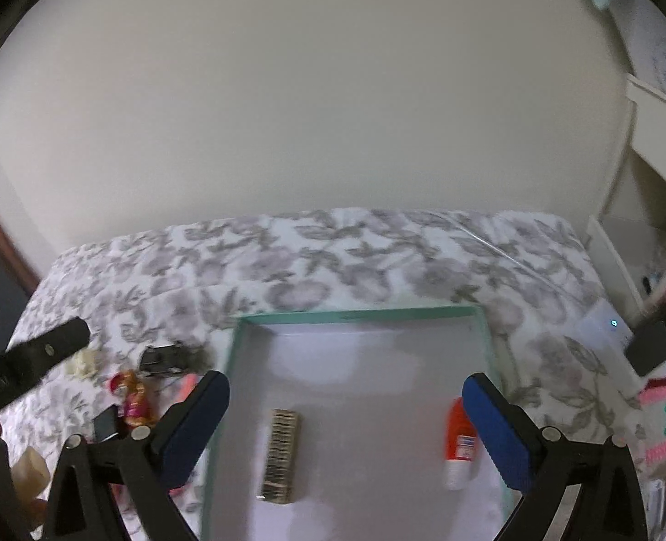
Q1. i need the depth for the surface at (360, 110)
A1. 31.8 centimeters or so.

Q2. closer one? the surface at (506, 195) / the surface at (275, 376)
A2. The surface at (275, 376) is closest.

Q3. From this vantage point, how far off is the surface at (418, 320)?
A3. 24.7 centimeters or so.

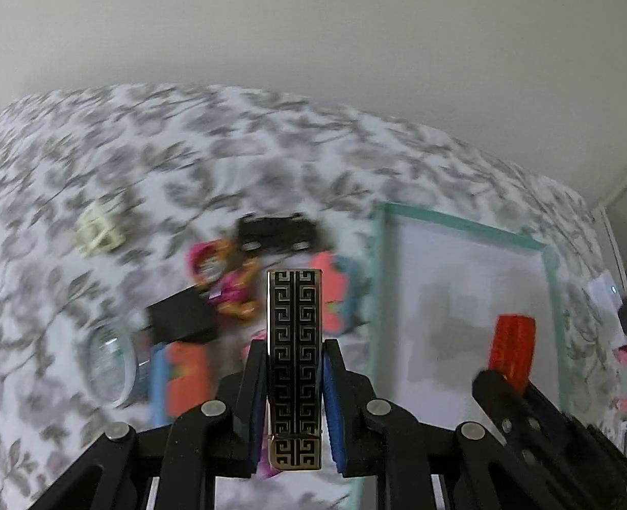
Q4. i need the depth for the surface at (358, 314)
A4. 27.2 centimeters or so.

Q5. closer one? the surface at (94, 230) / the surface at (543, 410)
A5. The surface at (543, 410) is closest.

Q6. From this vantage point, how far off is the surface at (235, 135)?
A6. 36.7 centimeters or so.

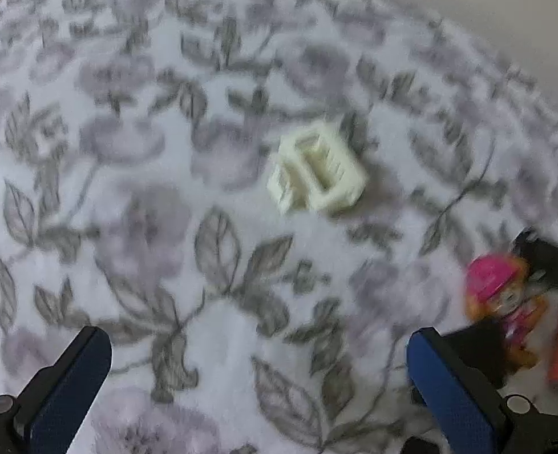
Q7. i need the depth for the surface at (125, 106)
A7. 24.3 centimeters or so.

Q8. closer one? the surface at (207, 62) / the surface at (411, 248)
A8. The surface at (411, 248) is closest.

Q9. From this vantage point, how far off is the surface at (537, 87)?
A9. 29.6 centimeters or so.

